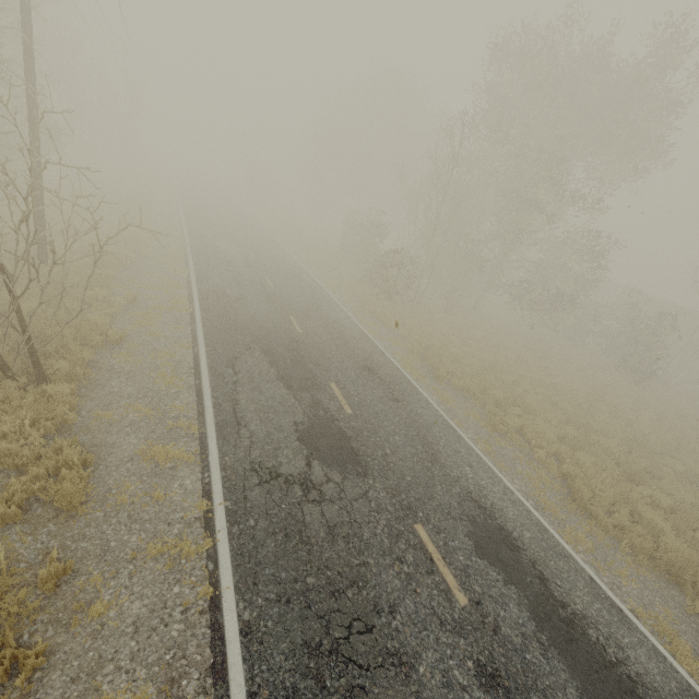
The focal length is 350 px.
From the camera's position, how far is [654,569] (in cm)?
821

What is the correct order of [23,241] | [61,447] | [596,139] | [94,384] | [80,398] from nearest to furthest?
[61,447]
[80,398]
[94,384]
[23,241]
[596,139]

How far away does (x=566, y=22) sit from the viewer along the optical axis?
18.2 m

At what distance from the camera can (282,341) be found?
489 inches

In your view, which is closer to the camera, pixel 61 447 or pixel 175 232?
pixel 61 447

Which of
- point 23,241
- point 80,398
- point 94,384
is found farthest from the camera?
point 23,241

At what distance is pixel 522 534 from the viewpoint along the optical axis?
7703 mm

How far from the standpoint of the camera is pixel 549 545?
771cm

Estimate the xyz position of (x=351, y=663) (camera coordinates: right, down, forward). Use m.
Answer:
(0.02, 4.16, 4.63)

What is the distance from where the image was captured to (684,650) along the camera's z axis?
643 cm

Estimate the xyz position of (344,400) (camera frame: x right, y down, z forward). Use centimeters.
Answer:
(-14, 148, 1021)

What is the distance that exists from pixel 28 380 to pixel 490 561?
1039cm

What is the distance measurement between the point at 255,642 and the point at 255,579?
798 mm

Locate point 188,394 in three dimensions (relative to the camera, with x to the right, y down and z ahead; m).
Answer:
(-4.02, 1.13, 8.71)

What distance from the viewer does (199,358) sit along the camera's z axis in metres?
10.1

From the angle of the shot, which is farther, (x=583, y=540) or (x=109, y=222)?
(x=109, y=222)

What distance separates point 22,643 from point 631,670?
28.8 feet

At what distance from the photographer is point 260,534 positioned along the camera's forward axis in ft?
19.3

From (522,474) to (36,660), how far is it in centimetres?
1056

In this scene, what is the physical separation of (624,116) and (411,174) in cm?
2795

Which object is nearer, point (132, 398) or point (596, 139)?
point (132, 398)
